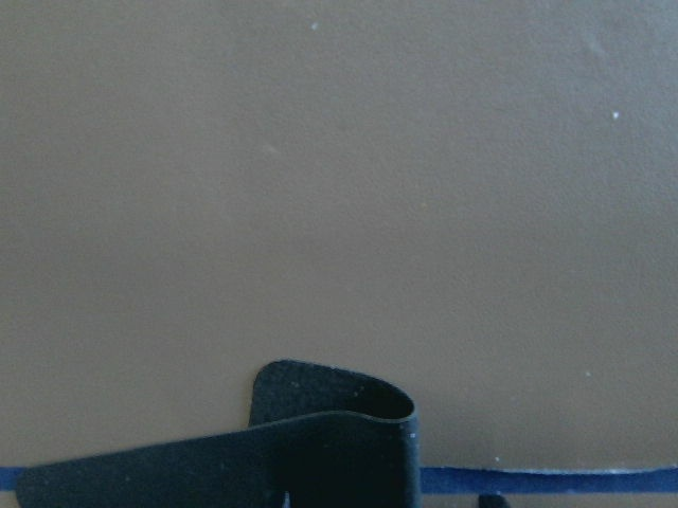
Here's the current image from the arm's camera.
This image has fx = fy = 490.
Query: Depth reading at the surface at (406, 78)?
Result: 13.9 centimetres
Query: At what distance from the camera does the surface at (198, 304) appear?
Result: 15.9 centimetres
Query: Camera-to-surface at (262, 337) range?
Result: 15.9 centimetres
